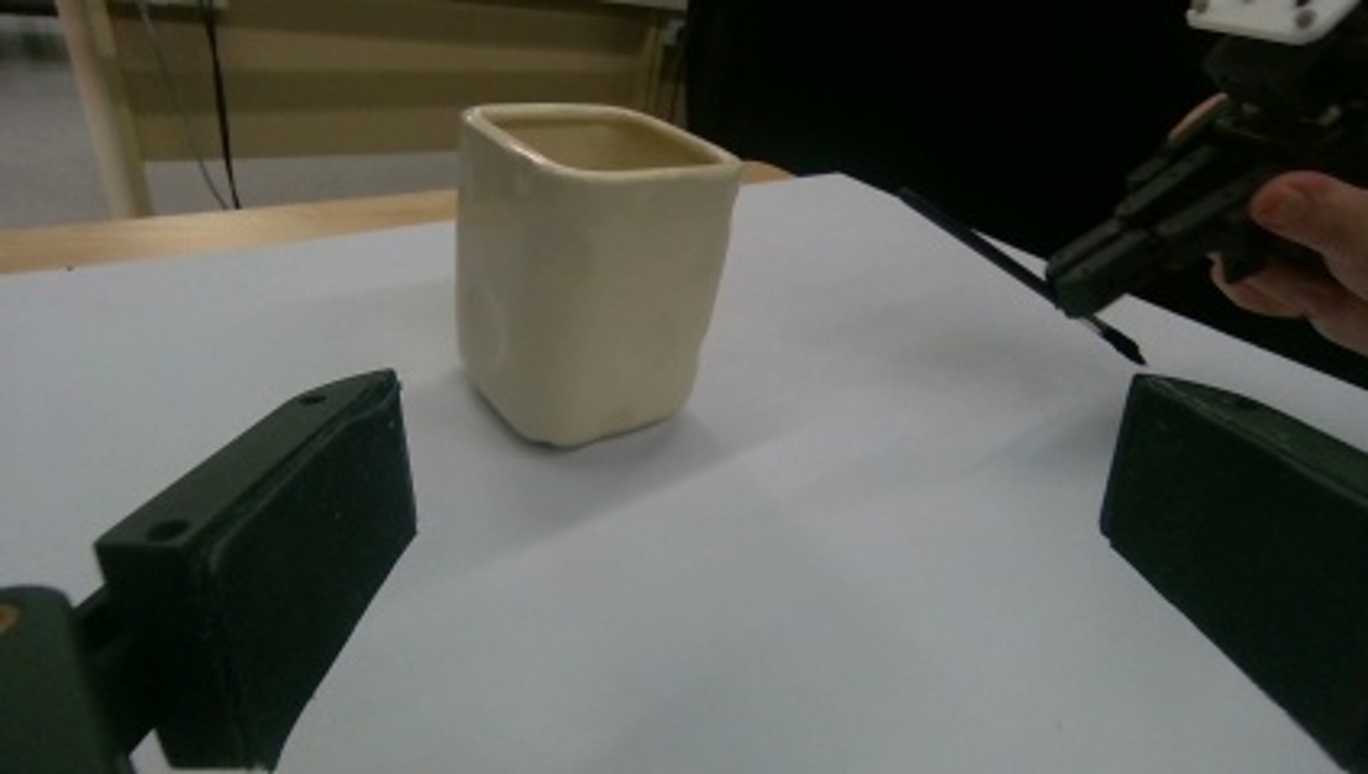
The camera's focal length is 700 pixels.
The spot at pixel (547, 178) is 108 mm above the work surface.
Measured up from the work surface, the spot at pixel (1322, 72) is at 173 mm.
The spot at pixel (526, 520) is 0 mm above the work surface.
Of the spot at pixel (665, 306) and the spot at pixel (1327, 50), the spot at pixel (1327, 50) is higher.
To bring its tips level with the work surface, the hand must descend 117 mm.
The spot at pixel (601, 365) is 44 mm above the work surface.
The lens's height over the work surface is 178 mm.
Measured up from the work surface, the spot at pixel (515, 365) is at 37 mm.
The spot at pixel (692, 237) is 89 mm above the work surface.
